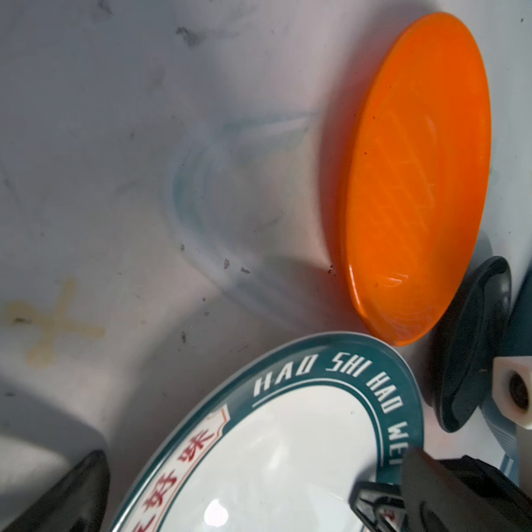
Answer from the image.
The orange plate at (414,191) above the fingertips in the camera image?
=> Yes
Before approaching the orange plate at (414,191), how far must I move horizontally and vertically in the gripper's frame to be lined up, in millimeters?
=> Right 93 millimeters, up 55 millimeters
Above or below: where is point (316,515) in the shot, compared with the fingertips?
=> Below
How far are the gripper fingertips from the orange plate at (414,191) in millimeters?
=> About 159 millimeters
